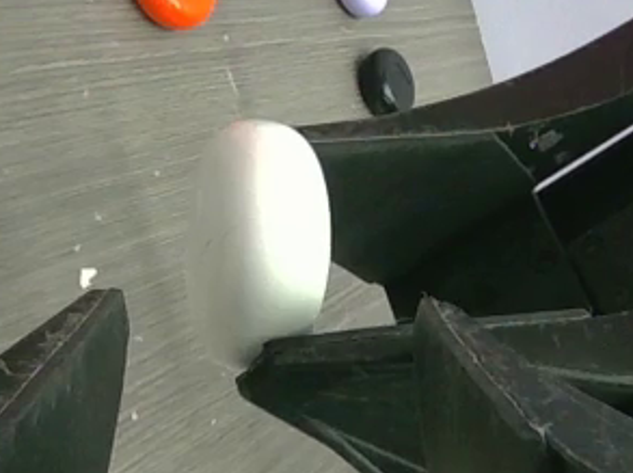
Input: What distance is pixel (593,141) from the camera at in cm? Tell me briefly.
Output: It's roughly 20.9 cm from the lens.
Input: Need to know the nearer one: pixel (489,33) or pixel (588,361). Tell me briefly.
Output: Pixel (588,361) is closer to the camera.
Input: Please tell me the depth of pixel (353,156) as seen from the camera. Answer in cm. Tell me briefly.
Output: Pixel (353,156) sits about 19.0 cm away.
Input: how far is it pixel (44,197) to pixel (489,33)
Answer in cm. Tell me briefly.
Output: I'd say 56.8 cm.
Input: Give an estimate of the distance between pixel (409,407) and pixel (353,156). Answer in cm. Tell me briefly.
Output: That's roughly 5.9 cm.
